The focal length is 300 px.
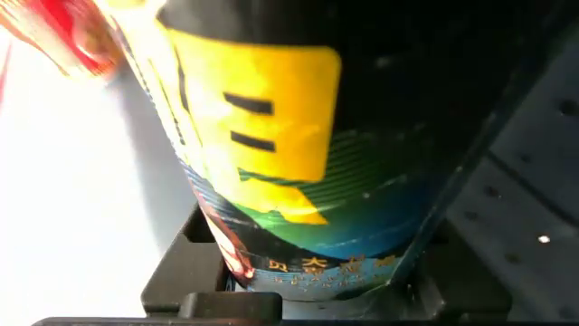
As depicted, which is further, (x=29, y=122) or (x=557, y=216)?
(x=29, y=122)

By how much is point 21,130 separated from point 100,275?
0.21 metres

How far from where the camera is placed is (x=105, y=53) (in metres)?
0.29

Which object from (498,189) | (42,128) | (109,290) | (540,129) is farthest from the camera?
(42,128)

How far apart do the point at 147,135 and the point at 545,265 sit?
288 mm

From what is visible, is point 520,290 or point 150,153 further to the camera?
point 150,153

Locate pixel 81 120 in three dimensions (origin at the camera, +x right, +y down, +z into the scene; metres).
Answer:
(-0.211, -0.041, 0.299)

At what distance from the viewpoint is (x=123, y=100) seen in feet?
1.01

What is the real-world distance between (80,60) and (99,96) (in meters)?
0.05

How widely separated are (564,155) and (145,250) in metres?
0.23

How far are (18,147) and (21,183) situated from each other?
0.05 metres

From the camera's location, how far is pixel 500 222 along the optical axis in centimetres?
13.8

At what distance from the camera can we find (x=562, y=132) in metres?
0.10

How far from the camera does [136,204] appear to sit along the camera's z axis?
0.23 meters

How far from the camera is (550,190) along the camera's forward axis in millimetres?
111

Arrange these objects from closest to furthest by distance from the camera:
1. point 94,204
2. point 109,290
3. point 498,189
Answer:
point 498,189 < point 109,290 < point 94,204

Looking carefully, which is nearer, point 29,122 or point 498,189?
point 498,189

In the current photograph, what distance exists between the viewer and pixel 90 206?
23.3 centimetres

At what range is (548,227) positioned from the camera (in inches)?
4.64

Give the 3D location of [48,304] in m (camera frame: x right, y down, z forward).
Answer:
(-0.156, 0.093, 0.190)

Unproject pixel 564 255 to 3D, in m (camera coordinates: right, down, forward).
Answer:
(0.108, 0.037, 0.117)

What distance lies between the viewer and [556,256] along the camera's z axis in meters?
0.12

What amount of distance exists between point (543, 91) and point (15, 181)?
368mm
